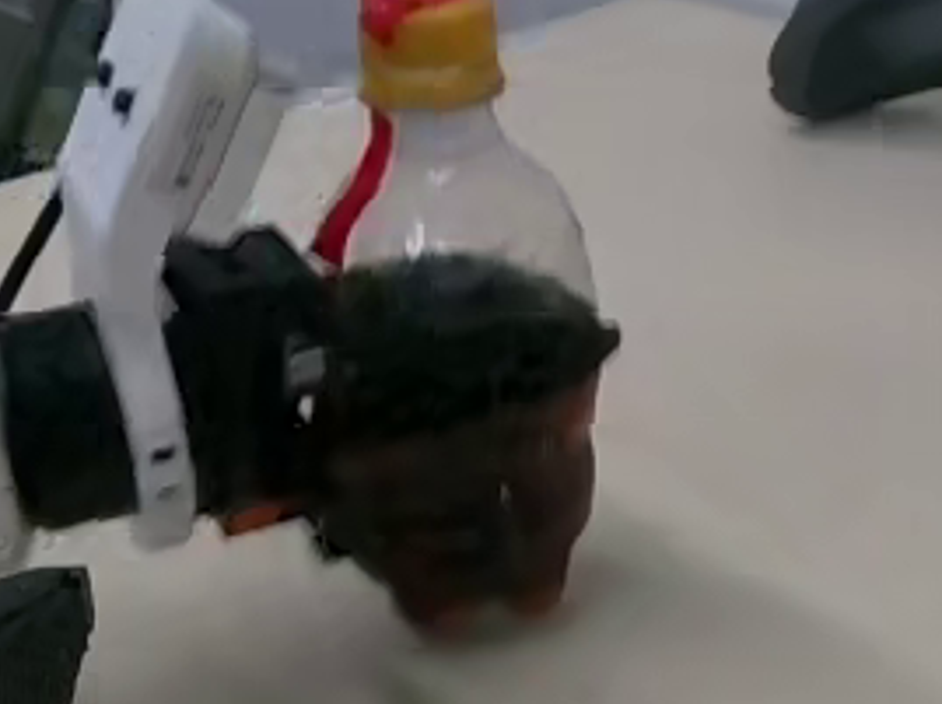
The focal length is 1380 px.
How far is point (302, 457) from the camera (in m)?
0.303
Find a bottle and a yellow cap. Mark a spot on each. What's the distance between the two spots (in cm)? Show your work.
Bottle: at (471, 513), depth ≈ 32.2 cm
Yellow cap: at (428, 33), depth ≈ 28.3 cm
Difference in the image plane ≈ 10.0 cm
Depth difference = 32.2 - 28.3 = 3.9 cm
Distance = sqrt(difference in the image plane^2 + depth difference^2) = sqrt(10.0^2 + 3.9^2) = 10.7 cm
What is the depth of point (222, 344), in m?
0.277
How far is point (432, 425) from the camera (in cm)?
30.6
